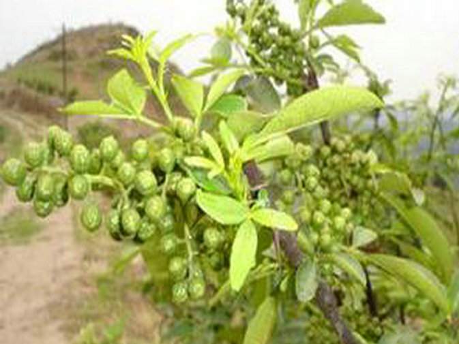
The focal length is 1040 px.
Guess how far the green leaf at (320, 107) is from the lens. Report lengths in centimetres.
I'd say 17.6 centimetres.
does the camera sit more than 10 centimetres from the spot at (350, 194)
Yep
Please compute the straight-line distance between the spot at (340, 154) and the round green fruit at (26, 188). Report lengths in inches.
Best guess: 4.6 inches.
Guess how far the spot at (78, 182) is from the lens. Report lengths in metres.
That's 0.170 metres.
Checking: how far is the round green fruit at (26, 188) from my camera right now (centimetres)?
Estimated at 17.3 centimetres.
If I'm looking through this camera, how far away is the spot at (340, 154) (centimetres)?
27.2 centimetres or so.
